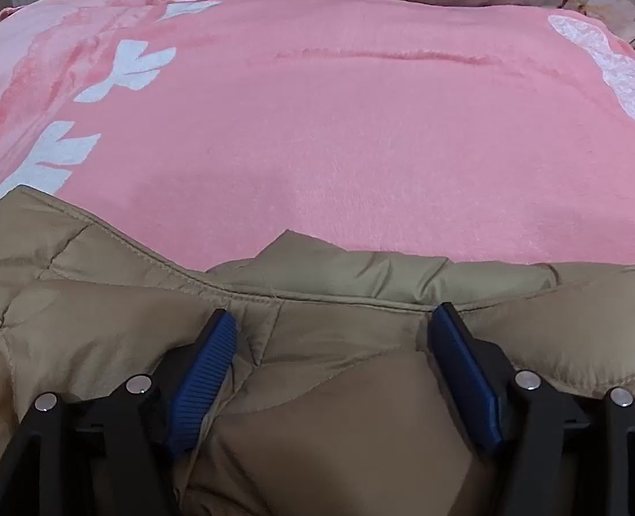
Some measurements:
Quick check: how far is the pink blanket at (332, 123) from the spot at (331, 117)?
=> roughly 8 millimetres
Which is the more distant of the spot at (533, 12) and the pink blanket at (332, 123)?
=> It would be the spot at (533, 12).
What is the Euclidean distance between the spot at (78, 26) and the spot at (533, 12)?
=> Best guess: 646 millimetres.
From the camera, how far is the spot at (169, 193)?
=> Depth: 194 millimetres.
